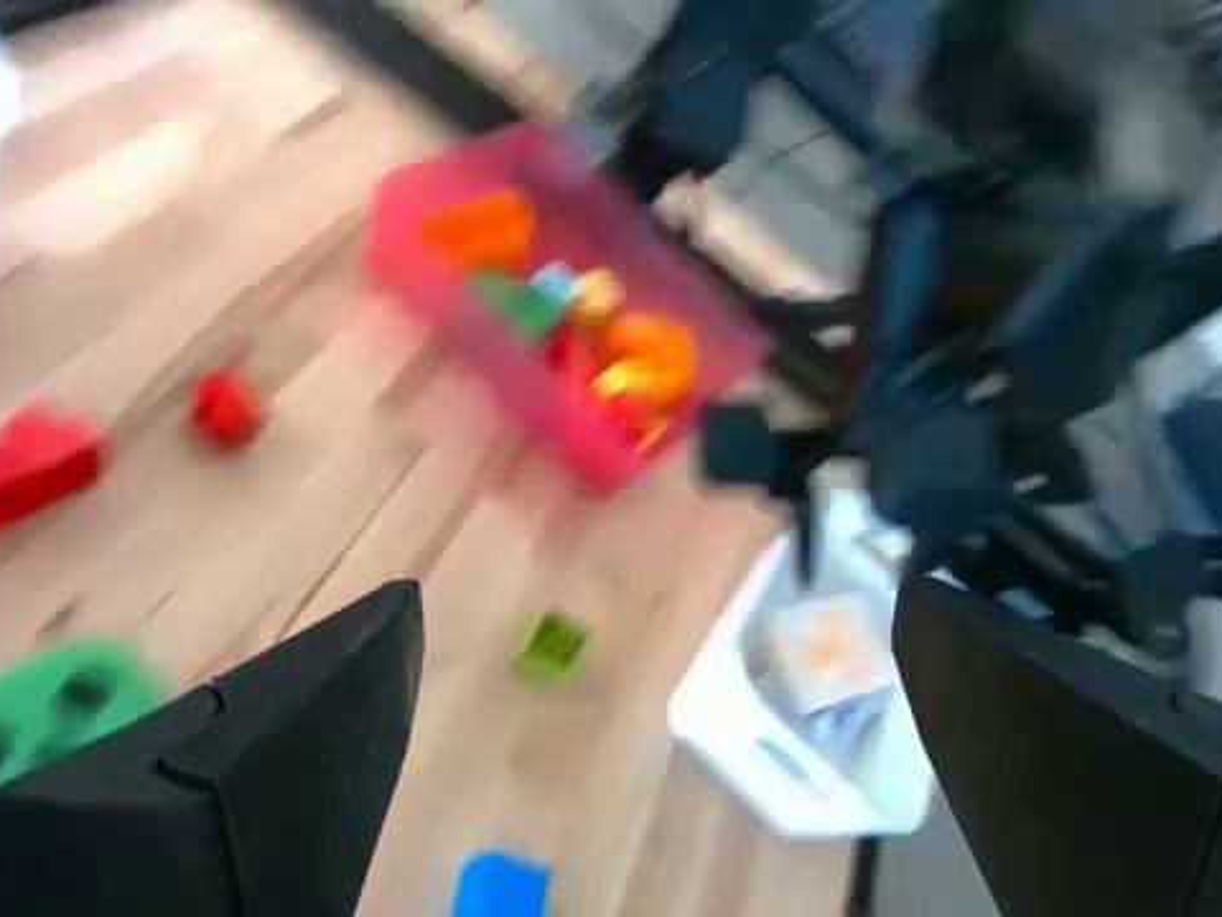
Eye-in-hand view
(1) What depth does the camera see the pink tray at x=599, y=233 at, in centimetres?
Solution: Maybe 67.6 centimetres.
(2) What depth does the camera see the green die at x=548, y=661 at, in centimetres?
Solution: Maybe 45.9 centimetres.
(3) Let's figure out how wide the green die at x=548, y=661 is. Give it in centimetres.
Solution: About 3.5 centimetres.
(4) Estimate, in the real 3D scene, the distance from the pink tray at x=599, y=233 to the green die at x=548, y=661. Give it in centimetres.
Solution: Just about 37.1 centimetres.
